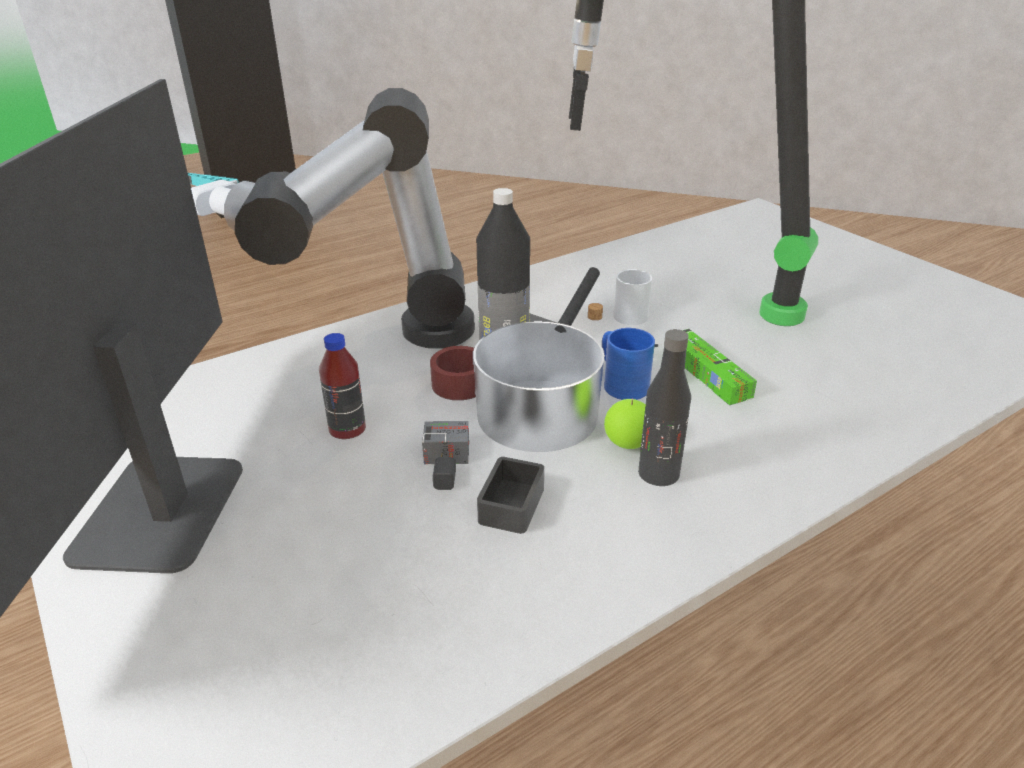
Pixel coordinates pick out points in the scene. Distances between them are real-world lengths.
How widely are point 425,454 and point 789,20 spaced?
2.943 ft

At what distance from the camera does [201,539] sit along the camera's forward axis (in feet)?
3.340

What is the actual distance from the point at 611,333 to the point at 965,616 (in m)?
1.370

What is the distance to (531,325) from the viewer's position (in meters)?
1.283

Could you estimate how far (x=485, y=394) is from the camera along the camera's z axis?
1.172m

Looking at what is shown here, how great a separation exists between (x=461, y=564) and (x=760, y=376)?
657 millimetres

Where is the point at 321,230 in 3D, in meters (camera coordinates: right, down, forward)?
(-0.988, -0.796, 4.072)

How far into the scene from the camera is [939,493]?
2363mm

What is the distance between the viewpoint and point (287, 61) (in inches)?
189.33

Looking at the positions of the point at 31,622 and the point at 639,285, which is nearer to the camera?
the point at 639,285

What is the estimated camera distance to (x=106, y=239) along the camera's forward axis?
0.921 m

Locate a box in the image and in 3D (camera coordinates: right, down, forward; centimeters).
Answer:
(718,371), at (34.2, -2.1, 130.0)

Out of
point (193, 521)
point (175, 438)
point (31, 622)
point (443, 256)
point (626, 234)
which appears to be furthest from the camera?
point (626, 234)

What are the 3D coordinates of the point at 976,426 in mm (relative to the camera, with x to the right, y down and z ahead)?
(731, 67, 1236)

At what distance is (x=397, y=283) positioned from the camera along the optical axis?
355.5 cm

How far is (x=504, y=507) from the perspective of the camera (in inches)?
40.27

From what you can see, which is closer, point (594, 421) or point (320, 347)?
point (594, 421)

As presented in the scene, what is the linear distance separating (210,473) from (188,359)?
0.168 meters
